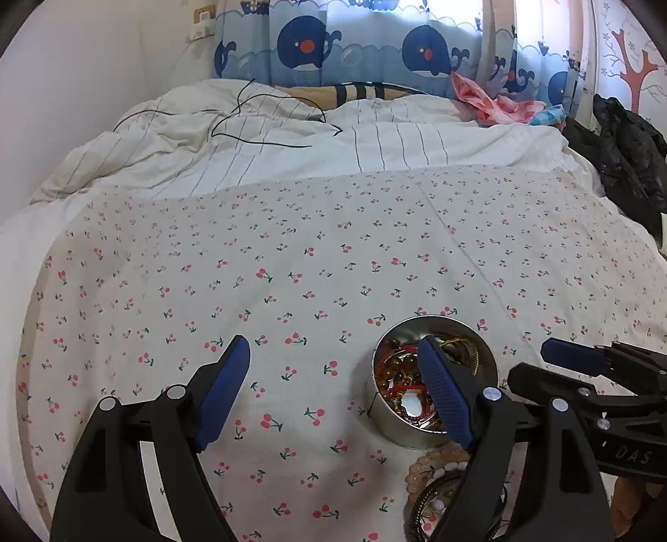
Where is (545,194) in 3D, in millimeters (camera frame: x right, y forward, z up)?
(449, 408, 162)

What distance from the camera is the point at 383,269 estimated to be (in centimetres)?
29.8

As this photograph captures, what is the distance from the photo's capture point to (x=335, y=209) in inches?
14.98

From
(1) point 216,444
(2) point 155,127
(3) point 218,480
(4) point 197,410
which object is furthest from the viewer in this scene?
(2) point 155,127

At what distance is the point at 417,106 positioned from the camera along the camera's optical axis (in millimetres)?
754

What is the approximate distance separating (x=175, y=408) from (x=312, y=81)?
3.433 ft

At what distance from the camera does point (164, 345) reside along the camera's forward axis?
214 mm

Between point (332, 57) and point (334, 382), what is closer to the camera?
point (334, 382)

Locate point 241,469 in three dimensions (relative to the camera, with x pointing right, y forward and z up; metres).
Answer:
(-0.071, 0.151, -0.153)

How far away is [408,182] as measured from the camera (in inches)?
16.97

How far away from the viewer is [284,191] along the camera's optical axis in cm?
43.4

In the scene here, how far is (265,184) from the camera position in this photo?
45.9 cm

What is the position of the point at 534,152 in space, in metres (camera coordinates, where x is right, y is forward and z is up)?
(0.591, 0.552, 0.348)

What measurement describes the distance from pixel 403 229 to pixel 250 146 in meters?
0.465

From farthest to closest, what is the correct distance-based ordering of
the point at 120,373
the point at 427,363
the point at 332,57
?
the point at 332,57 → the point at 120,373 → the point at 427,363

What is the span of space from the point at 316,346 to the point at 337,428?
75 mm

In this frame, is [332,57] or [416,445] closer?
[416,445]

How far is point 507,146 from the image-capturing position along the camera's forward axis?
0.557 m

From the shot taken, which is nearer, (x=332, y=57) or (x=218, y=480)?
(x=218, y=480)

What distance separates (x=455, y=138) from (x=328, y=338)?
2.015 ft

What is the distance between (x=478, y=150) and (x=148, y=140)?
84.2 centimetres

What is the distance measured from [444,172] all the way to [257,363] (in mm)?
458

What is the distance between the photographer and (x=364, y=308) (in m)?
0.258
